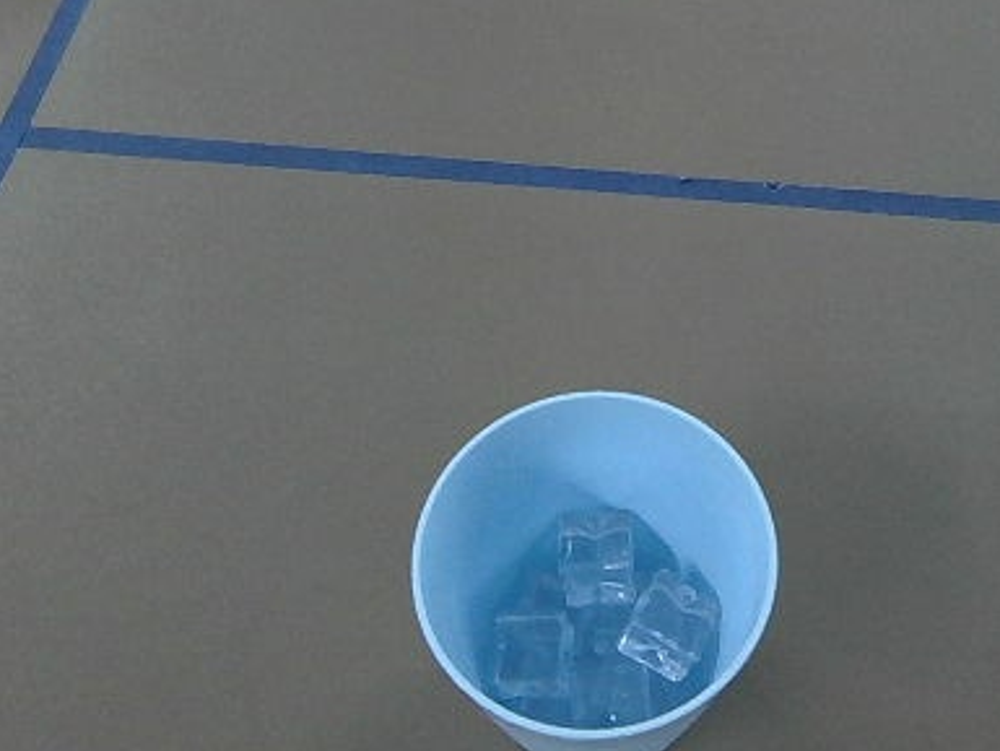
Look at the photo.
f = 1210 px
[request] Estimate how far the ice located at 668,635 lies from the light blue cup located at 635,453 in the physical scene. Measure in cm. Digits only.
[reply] 4.9
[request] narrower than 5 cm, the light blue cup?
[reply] Nope
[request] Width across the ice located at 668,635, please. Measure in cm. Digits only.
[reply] 2.1
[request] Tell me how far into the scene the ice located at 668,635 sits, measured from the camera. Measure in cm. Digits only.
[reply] 30.5
